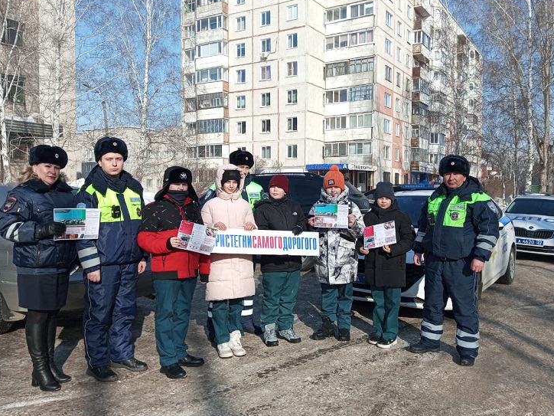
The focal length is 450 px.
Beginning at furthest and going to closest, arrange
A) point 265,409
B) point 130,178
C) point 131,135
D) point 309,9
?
point 309,9, point 131,135, point 130,178, point 265,409

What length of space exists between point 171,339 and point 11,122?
13243 millimetres

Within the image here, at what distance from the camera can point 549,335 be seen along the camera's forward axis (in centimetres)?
529

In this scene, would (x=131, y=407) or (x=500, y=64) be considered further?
(x=500, y=64)

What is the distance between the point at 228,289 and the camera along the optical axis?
4512 millimetres

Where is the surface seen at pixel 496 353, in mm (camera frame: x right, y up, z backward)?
(2287, -1516, -4704)

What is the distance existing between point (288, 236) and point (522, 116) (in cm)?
2234

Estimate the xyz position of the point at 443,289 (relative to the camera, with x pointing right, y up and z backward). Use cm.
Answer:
(171, -84, -465)

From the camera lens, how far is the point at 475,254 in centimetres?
434

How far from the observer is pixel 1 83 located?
14.4 metres

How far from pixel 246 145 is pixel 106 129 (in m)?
27.2

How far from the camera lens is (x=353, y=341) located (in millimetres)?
5094

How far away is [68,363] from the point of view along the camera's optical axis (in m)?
4.44

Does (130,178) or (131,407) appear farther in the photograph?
(130,178)

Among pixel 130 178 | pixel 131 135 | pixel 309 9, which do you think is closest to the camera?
pixel 130 178

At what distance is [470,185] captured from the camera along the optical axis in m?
4.59

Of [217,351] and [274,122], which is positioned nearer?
[217,351]

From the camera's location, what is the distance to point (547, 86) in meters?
21.6

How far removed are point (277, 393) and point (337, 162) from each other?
1510 inches

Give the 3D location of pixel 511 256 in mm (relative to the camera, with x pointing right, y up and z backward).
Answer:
(4109, -844, -7892)

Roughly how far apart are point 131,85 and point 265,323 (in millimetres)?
15110

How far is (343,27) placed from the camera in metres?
41.0

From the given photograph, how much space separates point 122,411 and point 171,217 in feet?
5.23
